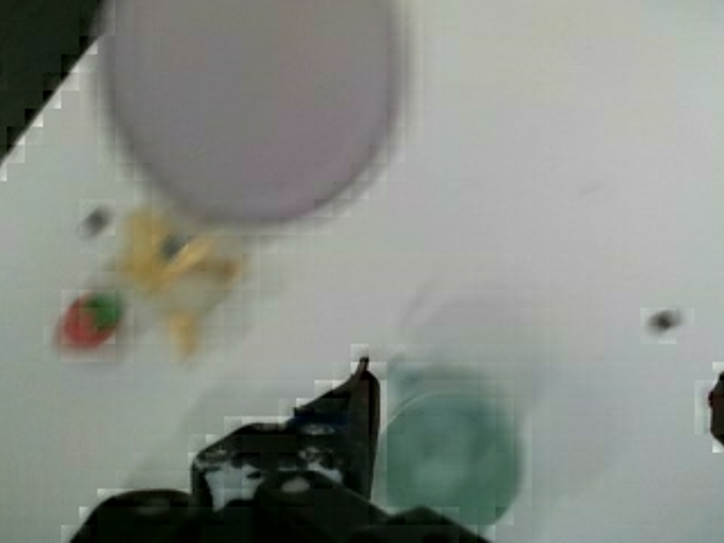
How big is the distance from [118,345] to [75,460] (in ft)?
0.308

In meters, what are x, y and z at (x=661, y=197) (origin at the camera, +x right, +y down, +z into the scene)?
(0.260, -0.064, 0.591)

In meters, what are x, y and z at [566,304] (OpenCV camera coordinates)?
(0.173, 0.028, 0.582)

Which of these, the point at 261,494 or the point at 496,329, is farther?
the point at 496,329

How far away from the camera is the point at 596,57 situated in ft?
1.957

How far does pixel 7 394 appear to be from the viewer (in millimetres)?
569

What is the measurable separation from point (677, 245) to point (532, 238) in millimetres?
126

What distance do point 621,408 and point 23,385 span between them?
0.482 m

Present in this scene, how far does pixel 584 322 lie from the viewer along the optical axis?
58.1cm

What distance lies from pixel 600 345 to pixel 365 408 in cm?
49.0

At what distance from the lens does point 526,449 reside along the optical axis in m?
0.569

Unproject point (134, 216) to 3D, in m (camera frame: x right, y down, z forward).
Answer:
(-0.185, -0.045, 0.584)

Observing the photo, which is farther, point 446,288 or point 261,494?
point 446,288

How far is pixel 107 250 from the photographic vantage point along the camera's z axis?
1.908 feet

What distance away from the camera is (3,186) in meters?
0.587

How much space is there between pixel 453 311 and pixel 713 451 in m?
0.247

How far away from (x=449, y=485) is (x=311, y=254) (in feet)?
0.716

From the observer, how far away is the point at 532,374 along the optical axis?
575mm

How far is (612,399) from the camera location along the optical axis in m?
0.574

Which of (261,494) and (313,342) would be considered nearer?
(261,494)

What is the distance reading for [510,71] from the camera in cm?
59.7
